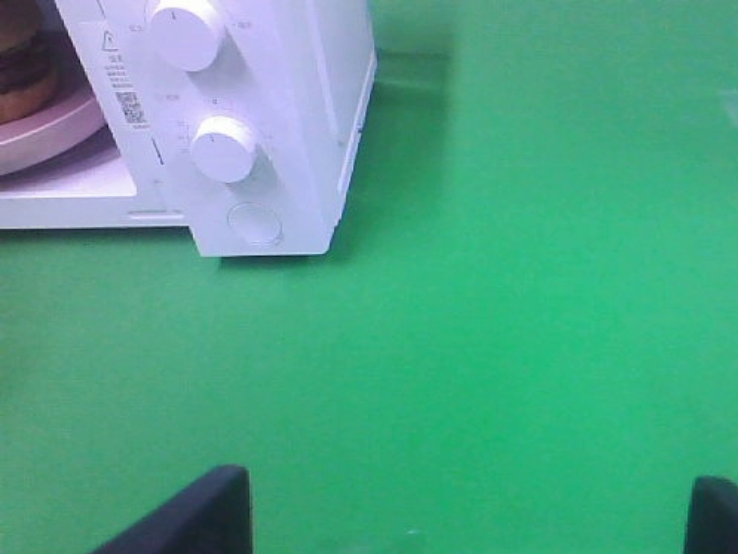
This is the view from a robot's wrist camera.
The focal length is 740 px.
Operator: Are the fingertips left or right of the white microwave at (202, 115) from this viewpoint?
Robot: right
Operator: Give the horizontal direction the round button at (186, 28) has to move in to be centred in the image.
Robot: right
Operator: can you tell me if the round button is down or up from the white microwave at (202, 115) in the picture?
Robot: up
